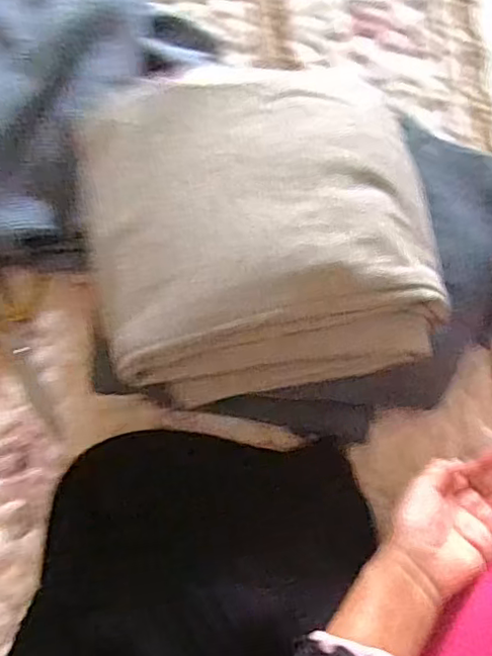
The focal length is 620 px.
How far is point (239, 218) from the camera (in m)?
0.408
